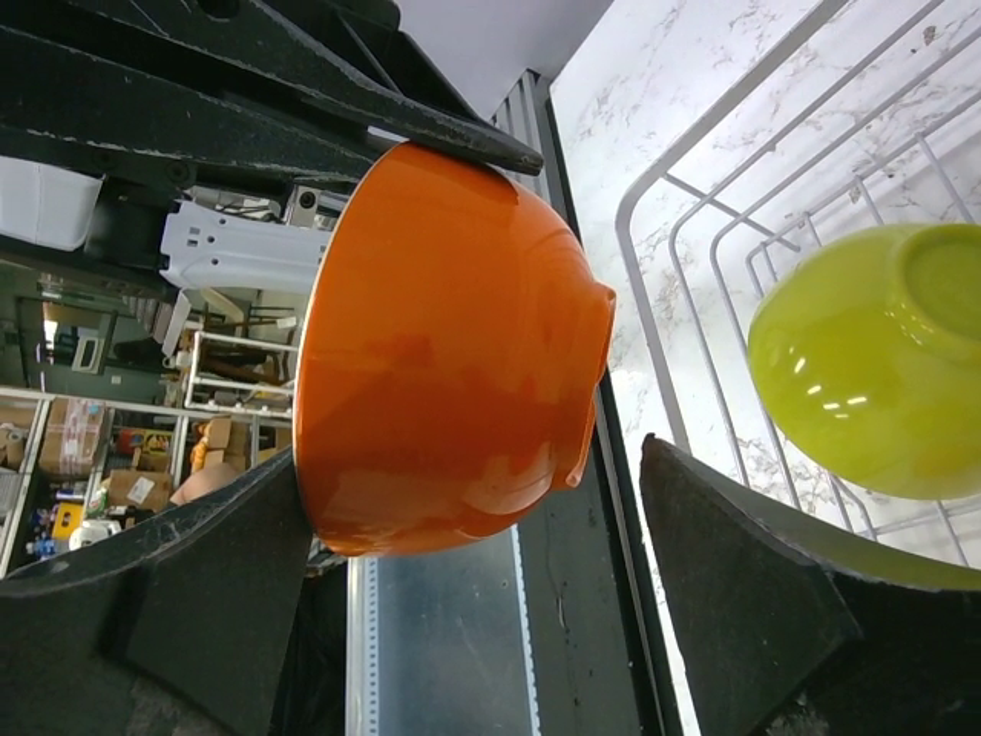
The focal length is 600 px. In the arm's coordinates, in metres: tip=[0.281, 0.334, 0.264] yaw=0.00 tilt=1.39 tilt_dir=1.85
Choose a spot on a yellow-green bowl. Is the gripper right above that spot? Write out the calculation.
Yellow-green bowl: pixel (866, 341)
Where the gripper would land: (933, 519)
Error right in the image ≈ 0.038 m, after correcting for the viewing angle (in raw pixels, the point is left of the landing spot)
Error up in the image ≈ 0.049 m
Image right, in the arm's axes = (cos(yaw), sin(yaw)) = (cos(0.00), sin(0.00)) = (1.000, 0.000)
Image up, in the arm's axes = (-sin(yaw), cos(yaw)) = (0.000, 1.000)
Move = error right × image right + error up × image up = 0.038 × (1.000, 0.000) + 0.049 × (0.000, 1.000) = (0.038, 0.049) m
Goal = tip + move = (0.281, 0.334) + (0.038, 0.049) = (0.319, 0.383) m
Distance to move = √(0.038² + 0.049²) = 0.062 m
Lined up (within 0.02 m)? 0.062 ≥ 0.02, so no
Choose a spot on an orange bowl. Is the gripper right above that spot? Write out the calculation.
Orange bowl: pixel (457, 328)
Where the gripper would land: (933, 519)
Error right in the image ≈ 0.027 m, after correcting for the viewing angle (in raw pixels, the point is left of the landing spot)
Error up in the image ≈ 0.018 m
Image right, in the arm's axes = (cos(yaw), sin(yaw)) = (cos(0.00), sin(0.00)) = (1.000, 0.000)
Image up, in the arm's axes = (-sin(yaw), cos(yaw)) = (0.000, 1.000)
Move = error right × image right + error up × image up = 0.027 × (1.000, 0.000) + 0.018 × (0.000, 1.000) = (0.027, 0.018) m
Goal = tip + move = (0.281, 0.334) + (0.027, 0.018) = (0.308, 0.352) m
Distance to move = √(0.027² + 0.018²) = 0.032 m
Lined up (within 0.02 m)? 0.032 ≥ 0.02, so no
